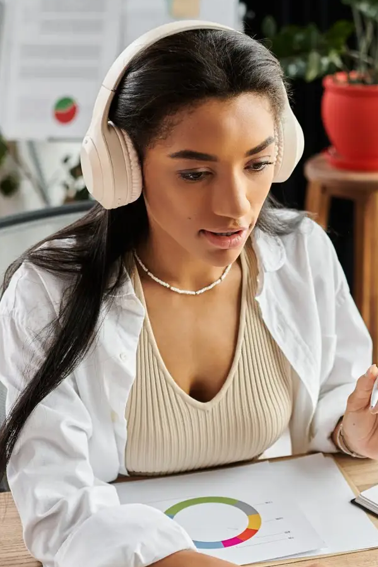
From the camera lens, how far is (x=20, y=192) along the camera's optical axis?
4078 mm

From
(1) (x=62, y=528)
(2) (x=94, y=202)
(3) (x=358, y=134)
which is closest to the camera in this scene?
(1) (x=62, y=528)

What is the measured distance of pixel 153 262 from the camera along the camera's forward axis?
58.7 inches

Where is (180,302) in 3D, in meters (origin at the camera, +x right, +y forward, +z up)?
(-0.01, 1.50, -0.03)

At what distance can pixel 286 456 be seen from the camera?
145cm

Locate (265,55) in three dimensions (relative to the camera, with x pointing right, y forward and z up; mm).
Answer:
(94, 1359, 277)

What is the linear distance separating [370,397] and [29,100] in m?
1.94

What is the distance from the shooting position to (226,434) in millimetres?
1489

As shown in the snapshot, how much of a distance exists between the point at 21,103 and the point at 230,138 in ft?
6.36

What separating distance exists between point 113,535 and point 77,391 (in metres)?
0.27

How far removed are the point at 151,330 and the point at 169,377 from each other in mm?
67

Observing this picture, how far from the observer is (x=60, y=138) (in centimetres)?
305

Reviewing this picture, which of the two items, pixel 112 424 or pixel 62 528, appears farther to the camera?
pixel 112 424

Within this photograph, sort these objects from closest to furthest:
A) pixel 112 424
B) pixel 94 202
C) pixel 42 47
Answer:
pixel 112 424 → pixel 94 202 → pixel 42 47

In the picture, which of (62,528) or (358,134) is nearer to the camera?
(62,528)

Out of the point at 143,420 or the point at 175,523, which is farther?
the point at 143,420

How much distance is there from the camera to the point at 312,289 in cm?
159

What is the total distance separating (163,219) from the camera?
1322 mm

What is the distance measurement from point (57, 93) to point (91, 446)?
183 cm

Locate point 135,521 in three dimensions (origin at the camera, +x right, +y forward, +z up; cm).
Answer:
(-6, 117, -25)

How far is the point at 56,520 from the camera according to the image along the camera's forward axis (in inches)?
46.9

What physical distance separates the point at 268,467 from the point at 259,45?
531 mm

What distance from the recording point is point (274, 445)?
1.62 m
